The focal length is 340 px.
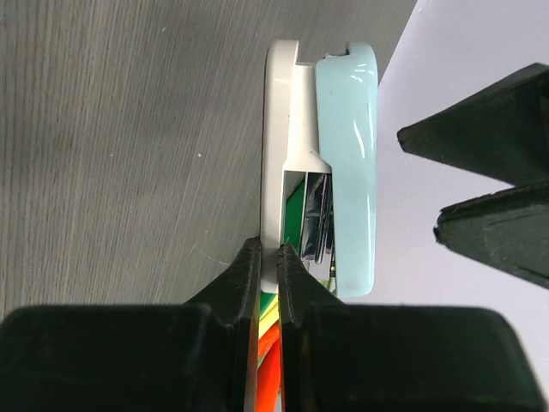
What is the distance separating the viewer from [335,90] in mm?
110

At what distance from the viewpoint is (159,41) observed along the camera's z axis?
16.9cm

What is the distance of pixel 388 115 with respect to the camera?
601 mm

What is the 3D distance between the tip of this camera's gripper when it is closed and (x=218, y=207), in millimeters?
164

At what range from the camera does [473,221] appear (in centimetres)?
10.2

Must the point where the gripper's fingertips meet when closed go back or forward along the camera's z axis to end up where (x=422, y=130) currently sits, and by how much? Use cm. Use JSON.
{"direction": "forward", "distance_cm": 3.3}

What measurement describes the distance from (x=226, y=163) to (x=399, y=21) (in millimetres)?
384

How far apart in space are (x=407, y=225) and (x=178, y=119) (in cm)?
52.2

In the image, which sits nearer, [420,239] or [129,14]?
[129,14]

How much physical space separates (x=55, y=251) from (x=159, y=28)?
0.420 feet

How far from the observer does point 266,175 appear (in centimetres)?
12.7

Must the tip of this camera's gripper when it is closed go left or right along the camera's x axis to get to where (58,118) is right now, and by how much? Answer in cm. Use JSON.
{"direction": "left", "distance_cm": 9.2}

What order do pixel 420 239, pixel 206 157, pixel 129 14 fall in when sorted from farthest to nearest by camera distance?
1. pixel 420 239
2. pixel 206 157
3. pixel 129 14

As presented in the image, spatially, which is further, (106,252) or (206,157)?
(206,157)

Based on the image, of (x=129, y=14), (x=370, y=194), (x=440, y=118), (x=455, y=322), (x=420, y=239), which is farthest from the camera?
(x=420, y=239)

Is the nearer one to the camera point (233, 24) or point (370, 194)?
point (370, 194)

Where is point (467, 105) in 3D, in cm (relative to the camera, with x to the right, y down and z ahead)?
(9.9, -5.2, 17.2)

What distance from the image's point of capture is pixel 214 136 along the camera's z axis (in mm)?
247

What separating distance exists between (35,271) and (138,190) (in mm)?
69

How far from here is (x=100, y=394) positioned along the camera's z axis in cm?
2.8

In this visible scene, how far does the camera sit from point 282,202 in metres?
0.133

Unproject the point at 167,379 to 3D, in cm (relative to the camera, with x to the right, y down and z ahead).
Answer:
(-1.1, 1.8, 3.4)

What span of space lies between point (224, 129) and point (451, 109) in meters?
0.154

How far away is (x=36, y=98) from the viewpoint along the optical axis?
0.134 m

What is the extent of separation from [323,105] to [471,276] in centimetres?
60.5

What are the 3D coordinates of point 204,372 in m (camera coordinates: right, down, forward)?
(-0.010, 0.023, 0.047)

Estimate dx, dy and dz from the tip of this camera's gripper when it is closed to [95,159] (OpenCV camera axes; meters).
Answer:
(-0.090, -0.042, 0.022)
